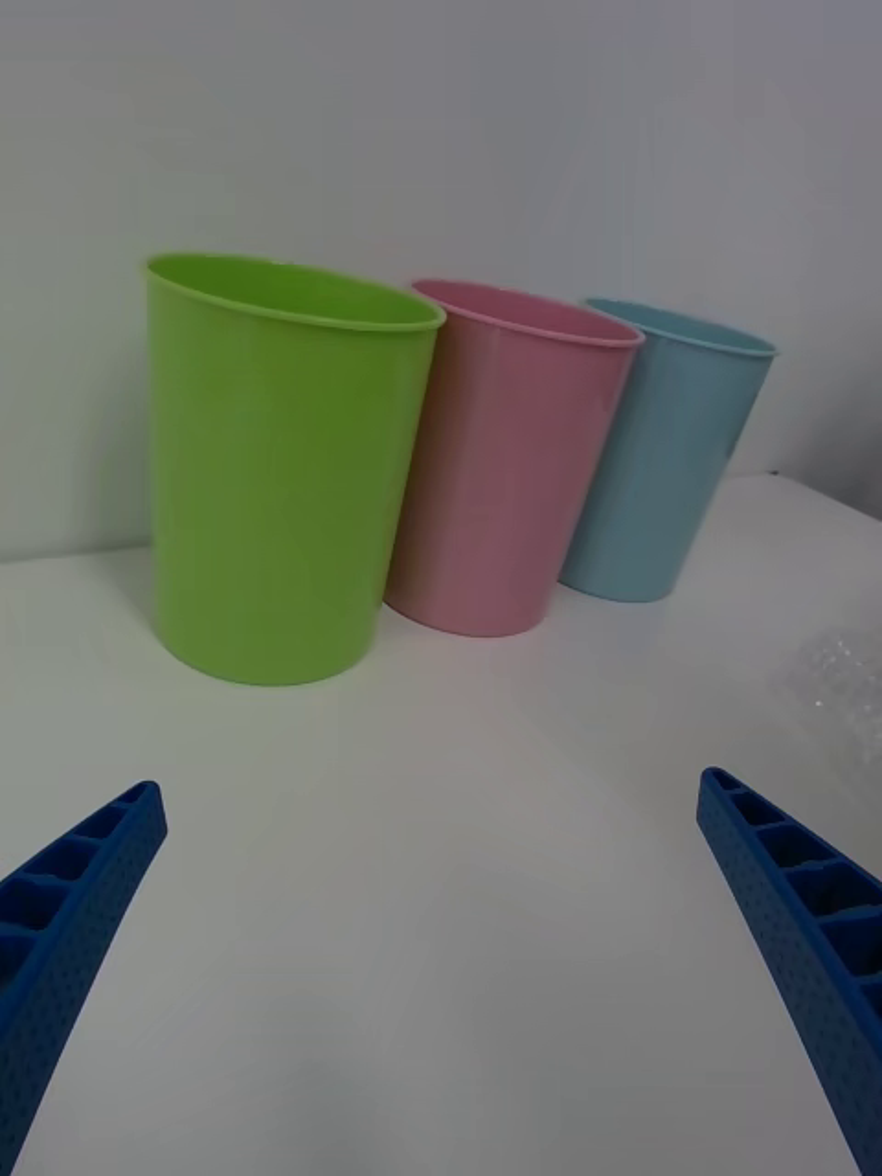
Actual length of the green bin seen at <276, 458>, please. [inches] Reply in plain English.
It's 9.9in long.

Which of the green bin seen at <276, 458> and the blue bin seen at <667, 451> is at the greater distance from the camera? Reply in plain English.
The blue bin sits farther back.

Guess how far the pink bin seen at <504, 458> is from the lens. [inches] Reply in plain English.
Somewhere near 17.7in.

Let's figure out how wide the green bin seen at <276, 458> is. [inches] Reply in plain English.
About 5.4in across.

